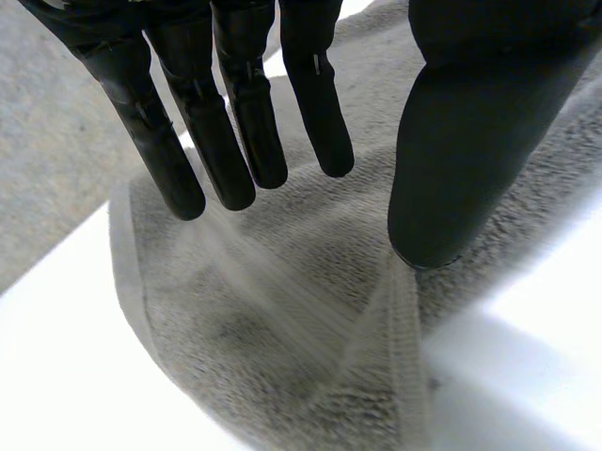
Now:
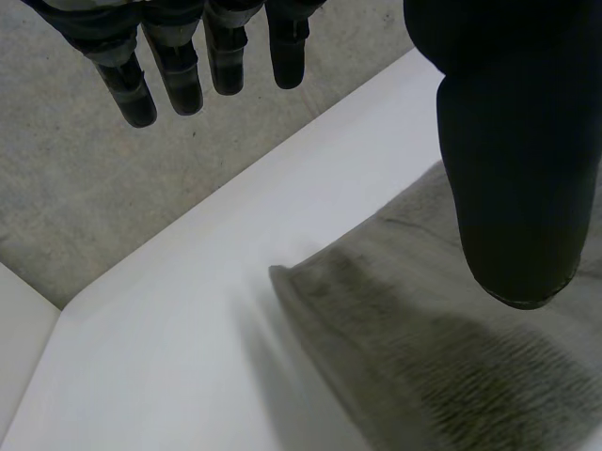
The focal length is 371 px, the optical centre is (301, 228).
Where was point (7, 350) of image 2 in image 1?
out of view
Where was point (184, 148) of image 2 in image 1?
[73, 146]
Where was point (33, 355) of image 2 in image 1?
out of view
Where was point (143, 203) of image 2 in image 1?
[30, 214]
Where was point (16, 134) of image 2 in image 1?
out of view
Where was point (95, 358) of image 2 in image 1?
out of view
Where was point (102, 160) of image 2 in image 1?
out of view
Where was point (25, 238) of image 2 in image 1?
out of view
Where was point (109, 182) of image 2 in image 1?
out of view
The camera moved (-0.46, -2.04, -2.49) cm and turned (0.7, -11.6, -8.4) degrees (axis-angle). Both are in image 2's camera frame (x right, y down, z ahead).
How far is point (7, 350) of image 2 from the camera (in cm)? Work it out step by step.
Same point in image 1: out of view, so can't triangulate
Depth ~ 46.6 cm
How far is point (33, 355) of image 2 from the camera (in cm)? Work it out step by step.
Same point in image 1: out of view, so can't triangulate
Depth ~ 49.3 cm
